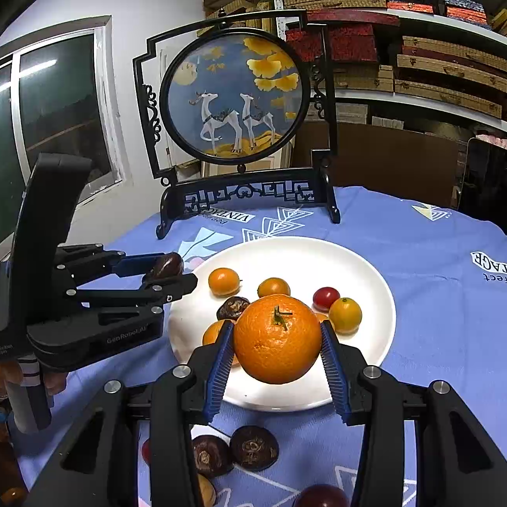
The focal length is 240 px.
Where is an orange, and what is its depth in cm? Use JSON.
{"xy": [277, 337], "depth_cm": 9.8}
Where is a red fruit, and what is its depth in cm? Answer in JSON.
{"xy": [325, 296], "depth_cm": 26.5}
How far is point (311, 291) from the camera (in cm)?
30.6
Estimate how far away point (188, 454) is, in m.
0.044
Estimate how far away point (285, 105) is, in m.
0.390
